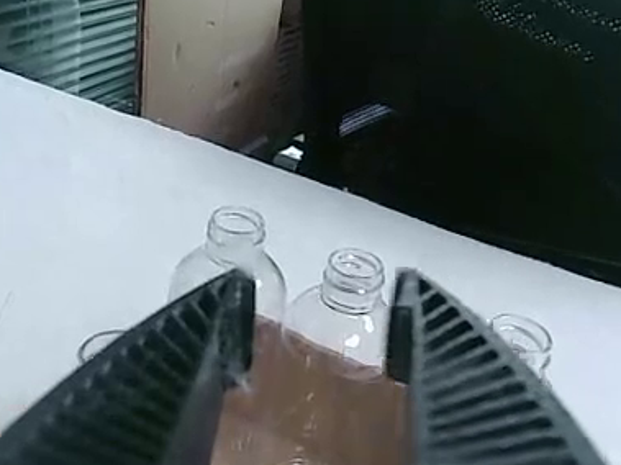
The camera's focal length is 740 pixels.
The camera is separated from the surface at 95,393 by 10.0 centimeters.
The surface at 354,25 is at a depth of 62.8 centimeters.
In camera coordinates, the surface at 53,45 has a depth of 115.9 centimeters.
